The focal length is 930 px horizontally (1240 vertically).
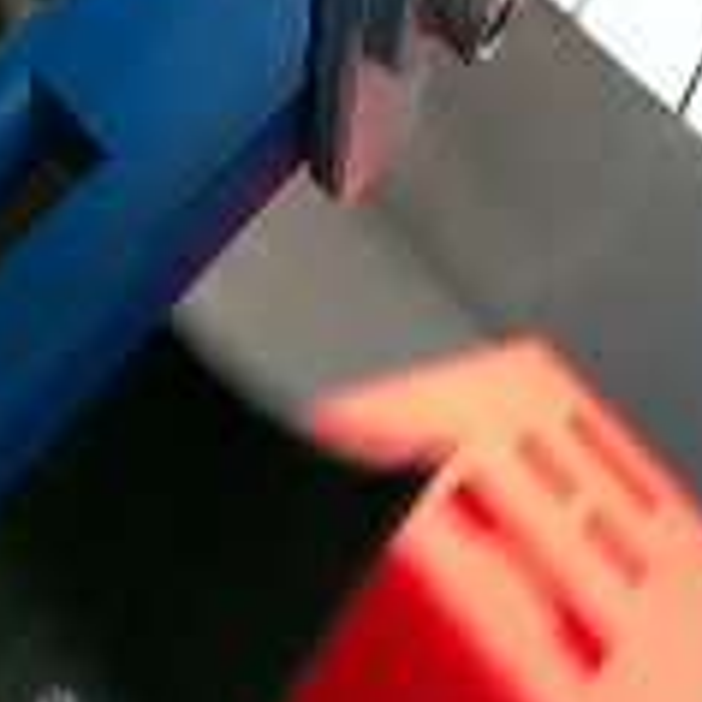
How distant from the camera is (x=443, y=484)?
0.224m

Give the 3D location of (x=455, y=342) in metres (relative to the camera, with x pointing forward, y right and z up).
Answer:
(0.532, 0.056, 0.005)

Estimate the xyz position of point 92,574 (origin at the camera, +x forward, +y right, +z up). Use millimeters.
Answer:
(174, -49, -32)

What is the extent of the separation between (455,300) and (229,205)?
46.4cm

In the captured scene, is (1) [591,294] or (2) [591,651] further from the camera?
(1) [591,294]

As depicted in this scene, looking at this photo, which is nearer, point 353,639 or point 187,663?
point 187,663

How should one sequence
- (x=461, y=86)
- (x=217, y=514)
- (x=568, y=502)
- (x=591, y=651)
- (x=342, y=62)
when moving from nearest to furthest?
(x=342, y=62) < (x=217, y=514) < (x=591, y=651) < (x=568, y=502) < (x=461, y=86)

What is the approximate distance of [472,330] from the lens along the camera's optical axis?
1.873 feet

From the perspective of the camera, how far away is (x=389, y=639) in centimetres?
19.0

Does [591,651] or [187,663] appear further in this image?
[591,651]

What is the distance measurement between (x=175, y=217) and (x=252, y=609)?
66 mm

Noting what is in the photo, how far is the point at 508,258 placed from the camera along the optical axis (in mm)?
574

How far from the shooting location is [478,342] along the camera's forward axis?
0.563 m

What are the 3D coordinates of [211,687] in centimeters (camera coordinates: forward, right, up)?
(16.7, -2.5, -4.4)

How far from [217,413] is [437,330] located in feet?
1.196

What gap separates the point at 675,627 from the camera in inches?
10.71

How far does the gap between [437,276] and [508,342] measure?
5.1 cm

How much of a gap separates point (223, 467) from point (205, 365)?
14mm

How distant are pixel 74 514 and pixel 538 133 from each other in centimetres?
45.0

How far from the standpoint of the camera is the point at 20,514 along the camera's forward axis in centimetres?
18.0

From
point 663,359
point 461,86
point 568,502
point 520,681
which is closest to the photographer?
point 520,681

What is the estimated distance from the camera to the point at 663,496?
0.366m

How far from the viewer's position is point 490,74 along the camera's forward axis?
58.6 cm
